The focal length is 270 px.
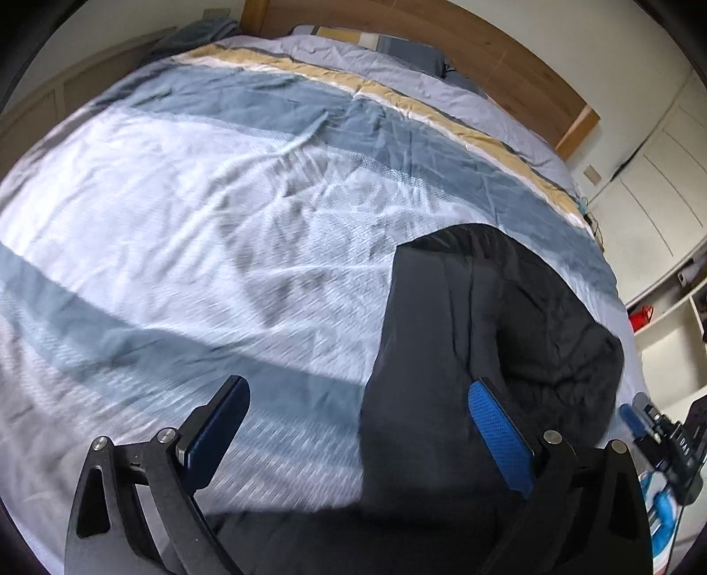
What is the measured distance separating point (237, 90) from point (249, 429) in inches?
23.26

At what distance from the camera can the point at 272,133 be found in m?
0.338

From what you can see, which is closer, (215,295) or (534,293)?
(215,295)

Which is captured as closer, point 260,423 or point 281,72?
point 260,423

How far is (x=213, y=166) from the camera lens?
10.47 inches

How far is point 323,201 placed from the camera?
29.5 cm

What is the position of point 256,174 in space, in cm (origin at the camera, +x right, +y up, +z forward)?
(-12.2, 15.0, 28.2)

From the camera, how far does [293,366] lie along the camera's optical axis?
0.197 metres

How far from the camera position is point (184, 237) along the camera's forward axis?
0.211 meters

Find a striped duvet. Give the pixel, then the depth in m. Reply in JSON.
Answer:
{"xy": [198, 212], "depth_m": 0.229}

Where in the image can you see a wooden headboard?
[508,65]

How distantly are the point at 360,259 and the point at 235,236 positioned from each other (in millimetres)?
126

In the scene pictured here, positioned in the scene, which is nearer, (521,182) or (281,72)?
(281,72)

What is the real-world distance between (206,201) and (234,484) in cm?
26.1

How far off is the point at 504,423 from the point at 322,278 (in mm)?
197

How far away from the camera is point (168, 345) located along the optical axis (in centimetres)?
16.6

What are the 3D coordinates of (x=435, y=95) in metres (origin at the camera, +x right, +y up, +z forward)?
(0.272, 0.731, 0.740)

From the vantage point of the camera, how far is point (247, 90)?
0.402m

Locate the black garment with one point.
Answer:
[482, 336]

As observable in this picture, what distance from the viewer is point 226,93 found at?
0.374 meters
